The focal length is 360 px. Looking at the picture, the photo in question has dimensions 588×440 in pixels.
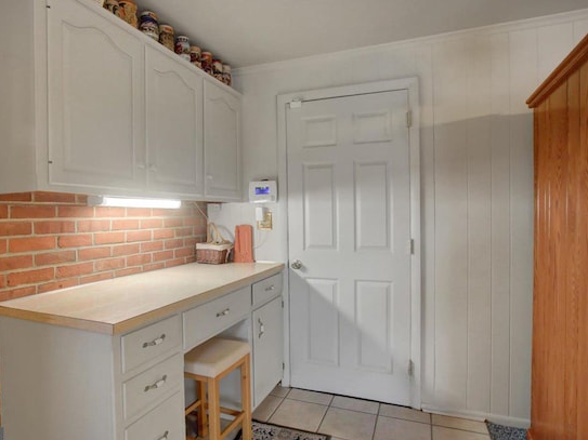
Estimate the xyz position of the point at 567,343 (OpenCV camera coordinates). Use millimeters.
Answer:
(1114, 504, 1531)

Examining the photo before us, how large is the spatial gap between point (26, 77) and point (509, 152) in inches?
93.0

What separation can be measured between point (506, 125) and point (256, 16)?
1.54 meters

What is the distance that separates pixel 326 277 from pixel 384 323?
0.48 m

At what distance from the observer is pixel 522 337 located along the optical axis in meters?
2.14

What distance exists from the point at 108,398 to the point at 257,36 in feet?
6.61

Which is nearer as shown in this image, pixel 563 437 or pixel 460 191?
pixel 563 437

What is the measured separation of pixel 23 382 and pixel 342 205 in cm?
189

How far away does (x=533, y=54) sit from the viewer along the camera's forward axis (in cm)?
211

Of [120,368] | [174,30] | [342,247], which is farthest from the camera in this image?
[342,247]

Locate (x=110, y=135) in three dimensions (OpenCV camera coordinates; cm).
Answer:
(-78, -36, 150)

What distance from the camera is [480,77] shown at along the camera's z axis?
218 centimetres

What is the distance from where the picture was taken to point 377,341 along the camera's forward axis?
2.39 metres

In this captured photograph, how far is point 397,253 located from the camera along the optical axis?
233 centimetres

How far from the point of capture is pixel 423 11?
6.45ft

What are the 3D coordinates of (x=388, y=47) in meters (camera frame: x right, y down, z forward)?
(0.60, -1.10, 2.34)

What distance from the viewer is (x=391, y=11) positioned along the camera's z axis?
6.41ft

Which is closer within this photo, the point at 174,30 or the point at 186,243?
the point at 174,30

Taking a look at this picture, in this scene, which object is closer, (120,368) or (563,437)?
(120,368)

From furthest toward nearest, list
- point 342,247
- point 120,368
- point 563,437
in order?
point 342,247
point 563,437
point 120,368

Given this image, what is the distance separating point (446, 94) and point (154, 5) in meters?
1.72

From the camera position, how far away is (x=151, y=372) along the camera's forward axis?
132cm

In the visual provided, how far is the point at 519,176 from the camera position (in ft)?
6.97
